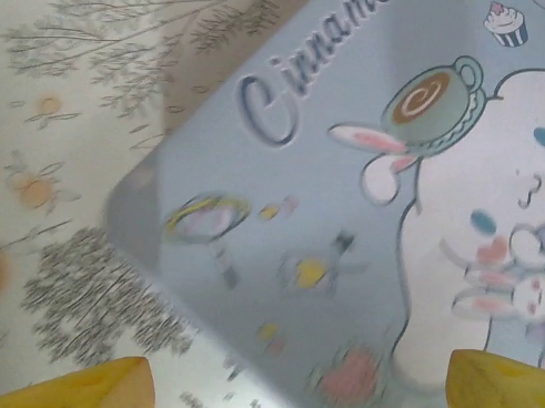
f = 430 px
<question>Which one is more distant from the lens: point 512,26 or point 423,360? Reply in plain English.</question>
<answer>Looks like point 512,26.</answer>
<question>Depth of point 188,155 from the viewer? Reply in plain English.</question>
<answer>Roughly 4.7 in from the viewpoint.</answer>
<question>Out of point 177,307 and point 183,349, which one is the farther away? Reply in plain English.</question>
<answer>Farther: point 183,349</answer>
